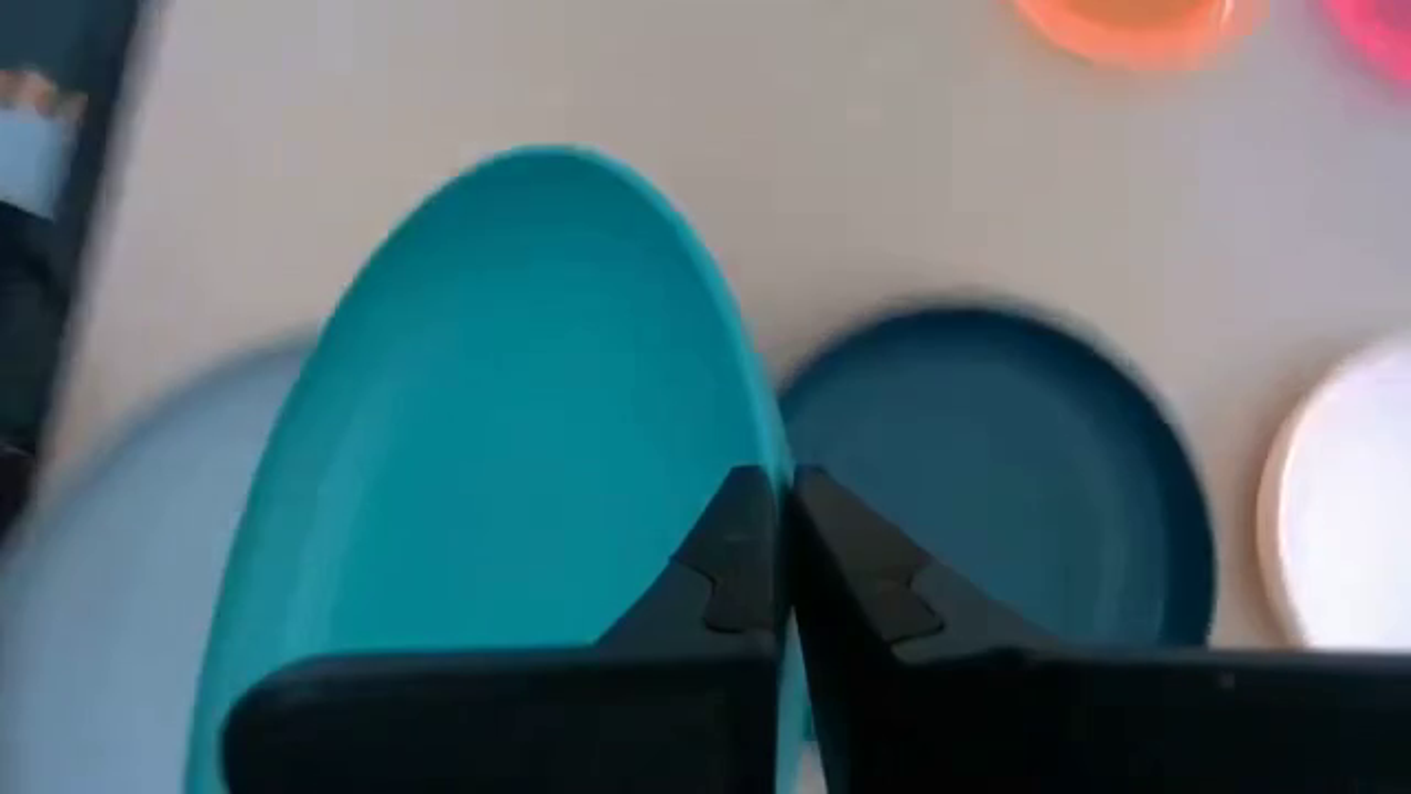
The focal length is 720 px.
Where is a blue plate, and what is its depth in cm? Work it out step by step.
Pixel: (962, 411)
Edges: (850, 337), (1214, 592)
Size in the image = √((1214 - 850)² + (592 - 337)²) = 444 px
Actual size ≈ 18.1 cm
Distance from the camera = focal length · actual size / size in the image = 720 · 18.1 / 444 = 29.4 cm
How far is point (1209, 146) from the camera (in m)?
0.35
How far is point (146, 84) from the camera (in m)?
0.31
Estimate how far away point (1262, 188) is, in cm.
34.5
